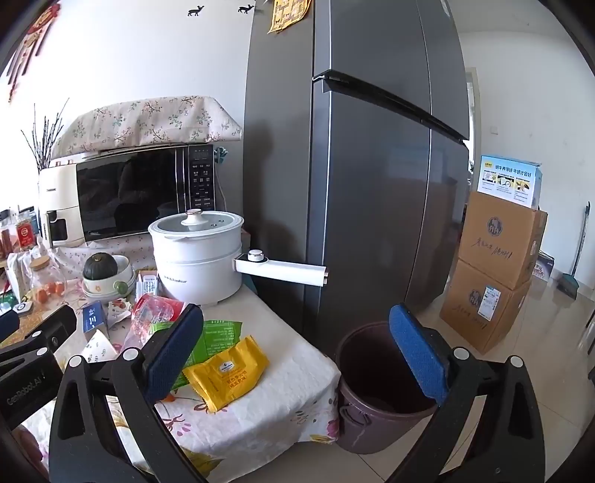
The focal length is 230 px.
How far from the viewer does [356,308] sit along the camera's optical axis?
64.4 centimetres

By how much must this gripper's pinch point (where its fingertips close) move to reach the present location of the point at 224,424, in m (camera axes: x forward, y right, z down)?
(0.097, -0.099, 0.210)

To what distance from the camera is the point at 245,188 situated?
95.8 centimetres

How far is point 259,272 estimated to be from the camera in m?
0.50

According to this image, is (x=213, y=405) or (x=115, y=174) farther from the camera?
(x=115, y=174)

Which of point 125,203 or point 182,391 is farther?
point 125,203

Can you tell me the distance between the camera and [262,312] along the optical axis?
49.2cm

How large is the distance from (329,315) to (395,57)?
74.8 cm

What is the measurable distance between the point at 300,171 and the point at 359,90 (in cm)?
25.2

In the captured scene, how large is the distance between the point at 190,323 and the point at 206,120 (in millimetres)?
632

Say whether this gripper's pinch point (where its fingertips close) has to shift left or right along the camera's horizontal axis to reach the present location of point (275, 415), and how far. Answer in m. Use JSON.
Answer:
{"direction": "left", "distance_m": 0.033}

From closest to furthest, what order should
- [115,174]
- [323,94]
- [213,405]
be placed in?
[213,405] → [323,94] → [115,174]

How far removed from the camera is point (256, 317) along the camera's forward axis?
0.47 meters

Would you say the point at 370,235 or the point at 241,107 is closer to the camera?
the point at 370,235

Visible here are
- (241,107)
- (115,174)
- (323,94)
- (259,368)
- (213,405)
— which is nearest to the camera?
(213,405)

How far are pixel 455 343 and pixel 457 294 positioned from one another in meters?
0.22

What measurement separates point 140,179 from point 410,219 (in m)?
0.82

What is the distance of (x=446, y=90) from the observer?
23.03 inches

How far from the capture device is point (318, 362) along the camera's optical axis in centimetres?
35.4

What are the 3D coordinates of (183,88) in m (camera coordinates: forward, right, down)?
(0.717, -0.480, -0.653)

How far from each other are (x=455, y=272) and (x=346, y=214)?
70.7 cm

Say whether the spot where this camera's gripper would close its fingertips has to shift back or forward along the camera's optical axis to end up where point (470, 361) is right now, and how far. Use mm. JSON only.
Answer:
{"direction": "back", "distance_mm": 74}

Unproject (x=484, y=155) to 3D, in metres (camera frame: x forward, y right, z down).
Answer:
(0.644, 0.758, -0.355)

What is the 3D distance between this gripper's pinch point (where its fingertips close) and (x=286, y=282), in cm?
58.8

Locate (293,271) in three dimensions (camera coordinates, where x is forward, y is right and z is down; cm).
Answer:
(47.9, -0.8, 5.9)

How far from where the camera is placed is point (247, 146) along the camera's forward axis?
34.80 inches

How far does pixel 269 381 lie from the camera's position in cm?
31.1
